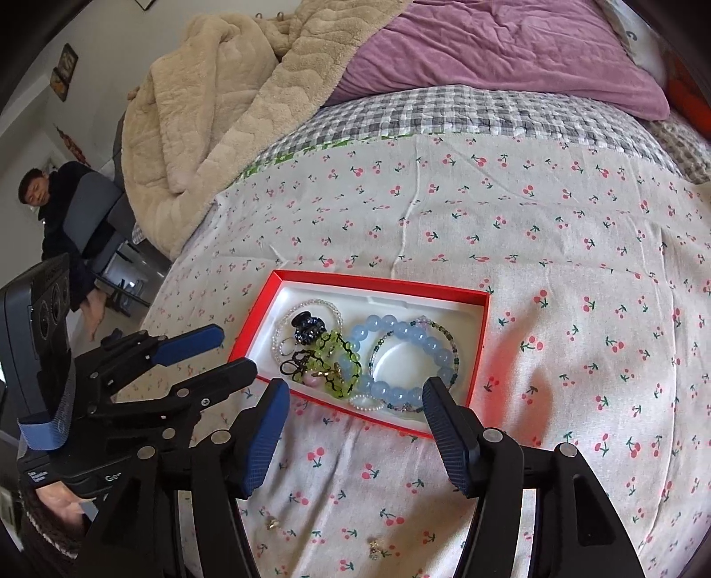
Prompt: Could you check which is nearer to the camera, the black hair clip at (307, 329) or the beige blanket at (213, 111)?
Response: I'd say the black hair clip.

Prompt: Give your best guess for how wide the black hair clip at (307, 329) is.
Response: Approximately 2 centimeters.

